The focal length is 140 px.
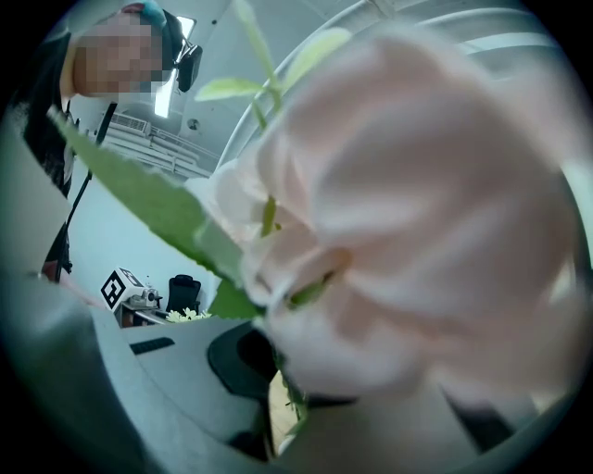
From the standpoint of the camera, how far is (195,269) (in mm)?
2045

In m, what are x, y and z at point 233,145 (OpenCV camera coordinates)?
(-0.461, -0.627, 0.837)

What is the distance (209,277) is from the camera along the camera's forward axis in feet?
6.861

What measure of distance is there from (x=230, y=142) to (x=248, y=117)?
0.243 meters

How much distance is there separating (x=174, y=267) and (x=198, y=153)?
198.4 cm

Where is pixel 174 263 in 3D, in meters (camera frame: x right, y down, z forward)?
(-2.133, 0.498, 1.926)

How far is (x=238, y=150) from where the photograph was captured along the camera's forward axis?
884 millimetres

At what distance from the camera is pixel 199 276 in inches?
80.17

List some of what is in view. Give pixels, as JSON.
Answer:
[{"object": "pink blooms", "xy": [417, 213]}]

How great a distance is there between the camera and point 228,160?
3.169 feet

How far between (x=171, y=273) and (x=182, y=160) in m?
1.893

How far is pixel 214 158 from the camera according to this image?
2.082 metres

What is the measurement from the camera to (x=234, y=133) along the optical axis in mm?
749

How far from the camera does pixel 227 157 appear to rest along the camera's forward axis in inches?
36.83
